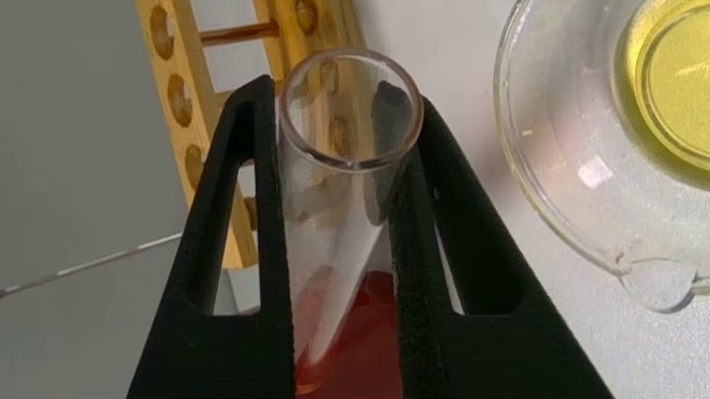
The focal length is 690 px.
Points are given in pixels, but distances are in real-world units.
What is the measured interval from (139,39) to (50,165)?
10.9cm

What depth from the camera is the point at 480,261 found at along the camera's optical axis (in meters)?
0.097

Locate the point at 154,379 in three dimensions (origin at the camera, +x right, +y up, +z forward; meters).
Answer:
(-0.022, -0.019, 0.075)

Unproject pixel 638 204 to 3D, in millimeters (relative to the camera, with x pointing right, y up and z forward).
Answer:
(85, -1, 221)

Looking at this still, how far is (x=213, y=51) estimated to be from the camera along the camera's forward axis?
0.428 m

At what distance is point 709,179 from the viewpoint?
20.2 cm

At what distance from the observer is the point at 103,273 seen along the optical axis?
0.454m

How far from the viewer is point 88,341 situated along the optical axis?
448 mm

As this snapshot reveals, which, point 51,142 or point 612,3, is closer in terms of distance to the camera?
point 612,3

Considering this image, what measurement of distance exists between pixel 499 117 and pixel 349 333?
0.422ft

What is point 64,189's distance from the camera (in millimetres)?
438

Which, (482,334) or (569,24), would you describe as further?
(569,24)

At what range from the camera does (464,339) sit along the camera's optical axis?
0.081 m

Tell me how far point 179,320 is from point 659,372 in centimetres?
19.7

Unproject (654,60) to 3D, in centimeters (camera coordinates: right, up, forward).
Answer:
(8.4, 4.0, 20.2)

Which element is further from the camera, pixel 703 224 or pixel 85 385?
pixel 85 385

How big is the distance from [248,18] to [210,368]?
33.3 cm

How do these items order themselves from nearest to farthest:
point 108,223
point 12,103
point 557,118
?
point 557,118 < point 12,103 < point 108,223

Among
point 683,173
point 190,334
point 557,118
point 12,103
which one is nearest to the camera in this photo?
point 190,334

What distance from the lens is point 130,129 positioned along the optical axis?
46.6cm

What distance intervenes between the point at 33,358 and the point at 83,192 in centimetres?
11.0

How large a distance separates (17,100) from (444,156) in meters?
0.391

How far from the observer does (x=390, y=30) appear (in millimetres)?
289
